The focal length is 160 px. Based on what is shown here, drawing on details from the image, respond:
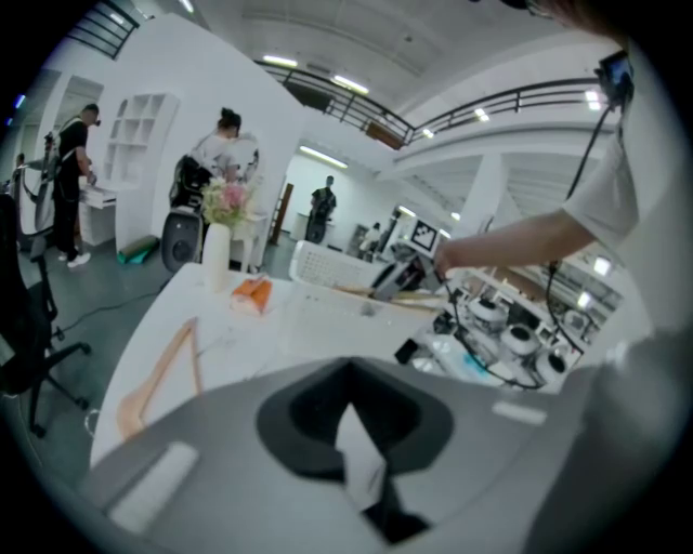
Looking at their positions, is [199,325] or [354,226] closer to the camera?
[199,325]

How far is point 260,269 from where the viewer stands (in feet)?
6.849

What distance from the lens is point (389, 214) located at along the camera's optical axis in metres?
4.606

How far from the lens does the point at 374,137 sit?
9.468 ft

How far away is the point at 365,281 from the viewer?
57.8 cm

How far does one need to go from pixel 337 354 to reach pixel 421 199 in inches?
183.47

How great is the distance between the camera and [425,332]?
1704 mm

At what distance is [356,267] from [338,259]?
7.2 centimetres

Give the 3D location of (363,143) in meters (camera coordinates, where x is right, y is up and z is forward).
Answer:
(0.313, 2.824, 2.843)

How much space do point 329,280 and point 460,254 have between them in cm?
39.1

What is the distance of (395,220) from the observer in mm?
4646

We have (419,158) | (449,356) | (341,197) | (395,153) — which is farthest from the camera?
(341,197)

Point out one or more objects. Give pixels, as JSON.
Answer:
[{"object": "hanger", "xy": [162, 368]}]

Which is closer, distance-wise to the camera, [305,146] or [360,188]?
[305,146]

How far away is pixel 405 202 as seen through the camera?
4575 millimetres

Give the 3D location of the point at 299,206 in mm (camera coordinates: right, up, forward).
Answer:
(-1249, 1835, 3879)

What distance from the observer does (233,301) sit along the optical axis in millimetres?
384

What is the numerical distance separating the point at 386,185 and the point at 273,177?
357.5 centimetres
